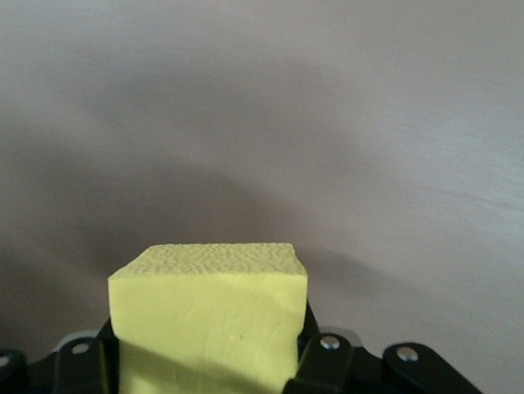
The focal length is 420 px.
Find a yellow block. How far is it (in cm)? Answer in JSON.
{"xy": [206, 316], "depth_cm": 12.6}
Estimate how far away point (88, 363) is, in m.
0.105
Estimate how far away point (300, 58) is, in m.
0.205
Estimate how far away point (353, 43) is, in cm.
19.9
